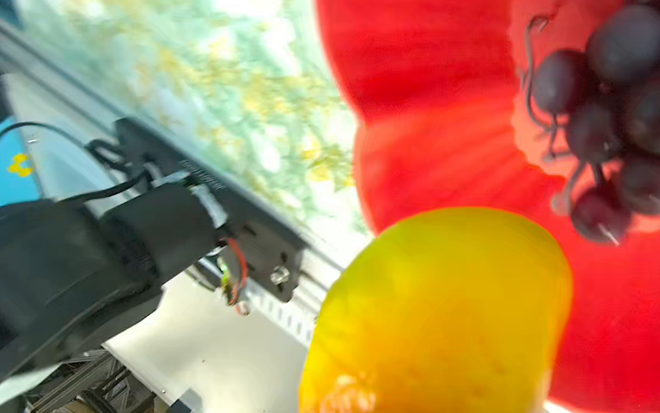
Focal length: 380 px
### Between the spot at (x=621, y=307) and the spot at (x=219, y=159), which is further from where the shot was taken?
spot at (x=219, y=159)

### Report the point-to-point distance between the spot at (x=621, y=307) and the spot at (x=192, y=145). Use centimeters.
30.0

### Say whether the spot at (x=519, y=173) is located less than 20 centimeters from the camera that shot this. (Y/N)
Y.

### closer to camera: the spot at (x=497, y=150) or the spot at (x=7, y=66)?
spot at (x=497, y=150)

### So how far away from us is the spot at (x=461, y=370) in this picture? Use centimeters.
6.2

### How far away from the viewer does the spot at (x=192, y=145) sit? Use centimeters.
32.2

